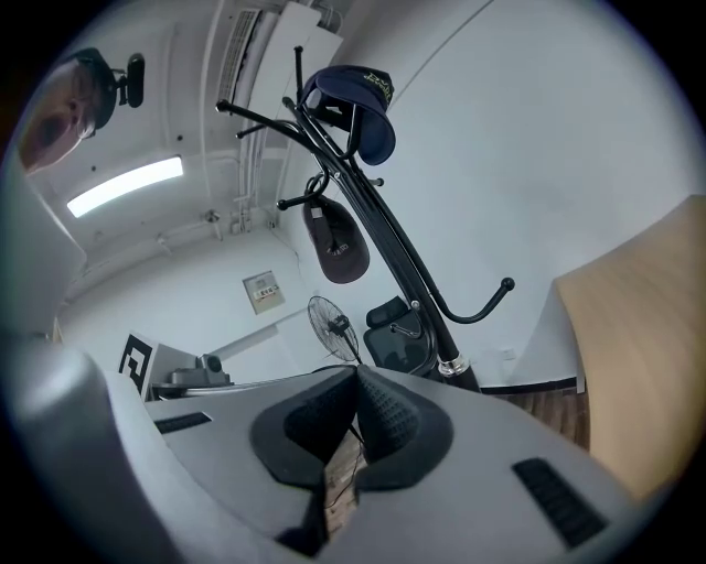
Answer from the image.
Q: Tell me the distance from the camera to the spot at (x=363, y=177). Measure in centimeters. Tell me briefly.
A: Roughly 26 cm.
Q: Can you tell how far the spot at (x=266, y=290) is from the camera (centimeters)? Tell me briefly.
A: Around 235 cm.
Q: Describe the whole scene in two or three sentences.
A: A fisheye view shows a white-walled room with a black coat rack holding a navy cap and a darker brownish cap. A grey gripper with black textured pads fills the foreground, with a fan and a dark office chair behind it. Part of a person's face is visible at the upper left, near a long bright ceiling light.
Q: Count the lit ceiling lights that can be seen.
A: One lit light
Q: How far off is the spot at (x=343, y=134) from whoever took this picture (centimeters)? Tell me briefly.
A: It's roughly 120 cm from the lens.
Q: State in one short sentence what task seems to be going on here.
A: Caps seem to be getting hung on or taken off a black coat rack.
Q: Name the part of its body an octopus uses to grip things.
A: An octopus grips things with the suckers on its arms.
